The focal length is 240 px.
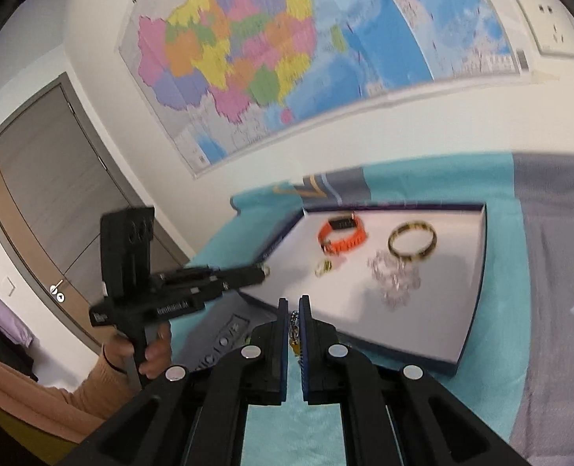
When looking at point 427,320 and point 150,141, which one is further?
point 150,141

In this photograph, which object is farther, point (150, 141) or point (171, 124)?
point (150, 141)

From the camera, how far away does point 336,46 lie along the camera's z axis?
0.907ft

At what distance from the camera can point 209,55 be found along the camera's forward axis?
1.318 feet

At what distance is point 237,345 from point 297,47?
1.489 feet

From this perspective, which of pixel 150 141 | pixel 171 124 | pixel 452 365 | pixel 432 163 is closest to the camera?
pixel 452 365

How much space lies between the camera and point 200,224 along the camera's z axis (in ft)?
3.618

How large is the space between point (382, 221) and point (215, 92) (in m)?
0.460

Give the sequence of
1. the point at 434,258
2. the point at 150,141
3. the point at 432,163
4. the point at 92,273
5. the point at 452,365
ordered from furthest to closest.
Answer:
the point at 92,273 > the point at 150,141 > the point at 432,163 > the point at 434,258 > the point at 452,365

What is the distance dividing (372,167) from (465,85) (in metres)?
0.213

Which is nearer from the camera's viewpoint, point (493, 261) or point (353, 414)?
point (353, 414)

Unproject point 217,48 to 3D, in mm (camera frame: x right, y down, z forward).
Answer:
(-146, -387, 379)

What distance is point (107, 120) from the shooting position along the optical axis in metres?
0.992

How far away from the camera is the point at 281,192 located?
21.85 inches

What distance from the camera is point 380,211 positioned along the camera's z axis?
31.7 cm

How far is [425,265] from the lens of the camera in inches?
8.87

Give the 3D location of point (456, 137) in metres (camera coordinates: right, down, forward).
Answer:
(0.243, -0.142, 0.265)

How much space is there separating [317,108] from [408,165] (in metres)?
0.182

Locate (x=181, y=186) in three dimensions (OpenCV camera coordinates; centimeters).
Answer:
(-44.5, -19.8, 94.4)

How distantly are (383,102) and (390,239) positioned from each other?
0.684ft

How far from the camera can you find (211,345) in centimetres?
30.0

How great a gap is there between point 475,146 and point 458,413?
35.5 centimetres

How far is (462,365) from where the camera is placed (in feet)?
0.424
